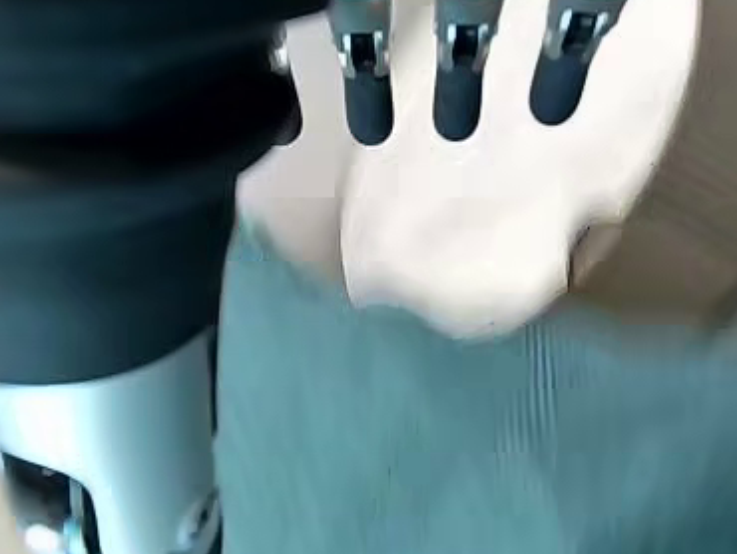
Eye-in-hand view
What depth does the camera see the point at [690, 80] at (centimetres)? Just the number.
53.6
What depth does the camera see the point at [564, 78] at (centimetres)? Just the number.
16.2
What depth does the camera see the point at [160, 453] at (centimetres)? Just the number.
6.9
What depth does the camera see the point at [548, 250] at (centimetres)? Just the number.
60.1
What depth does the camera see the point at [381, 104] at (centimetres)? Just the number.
17.1
